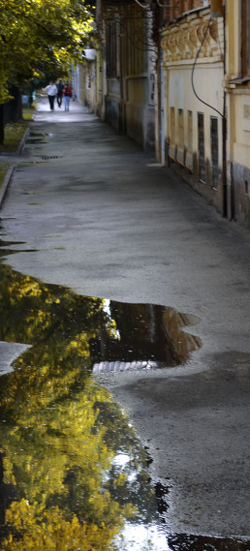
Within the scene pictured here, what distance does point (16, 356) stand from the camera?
7766 millimetres

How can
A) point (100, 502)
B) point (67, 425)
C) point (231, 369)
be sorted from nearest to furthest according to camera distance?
1. point (100, 502)
2. point (67, 425)
3. point (231, 369)

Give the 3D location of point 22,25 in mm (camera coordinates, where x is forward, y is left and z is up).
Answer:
(21917, 2183, 5340)

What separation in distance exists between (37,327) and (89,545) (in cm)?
436

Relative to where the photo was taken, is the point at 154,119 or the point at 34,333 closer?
the point at 34,333

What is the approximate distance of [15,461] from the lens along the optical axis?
18.2ft

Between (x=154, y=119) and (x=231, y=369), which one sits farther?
(x=154, y=119)

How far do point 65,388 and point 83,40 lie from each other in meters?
22.2

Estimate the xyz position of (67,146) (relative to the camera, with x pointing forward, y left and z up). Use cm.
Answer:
(3225, 180, 403)

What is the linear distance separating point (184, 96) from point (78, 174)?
3.77 m

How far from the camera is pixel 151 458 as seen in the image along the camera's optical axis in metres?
5.59

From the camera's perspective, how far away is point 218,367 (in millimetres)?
7409

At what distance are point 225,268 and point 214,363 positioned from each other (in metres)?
3.86

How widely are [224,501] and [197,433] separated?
1.06 meters

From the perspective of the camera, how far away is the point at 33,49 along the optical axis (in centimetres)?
2287

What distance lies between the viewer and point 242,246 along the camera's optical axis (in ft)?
41.8

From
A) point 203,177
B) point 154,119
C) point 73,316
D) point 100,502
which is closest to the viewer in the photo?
point 100,502

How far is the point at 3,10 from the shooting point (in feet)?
68.3

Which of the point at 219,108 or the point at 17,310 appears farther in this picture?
the point at 219,108

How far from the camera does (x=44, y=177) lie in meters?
22.5

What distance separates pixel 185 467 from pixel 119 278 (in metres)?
5.43

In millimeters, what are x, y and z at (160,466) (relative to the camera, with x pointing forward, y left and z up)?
(5476, -186, -1004)

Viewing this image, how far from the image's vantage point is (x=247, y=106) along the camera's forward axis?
13.8 m
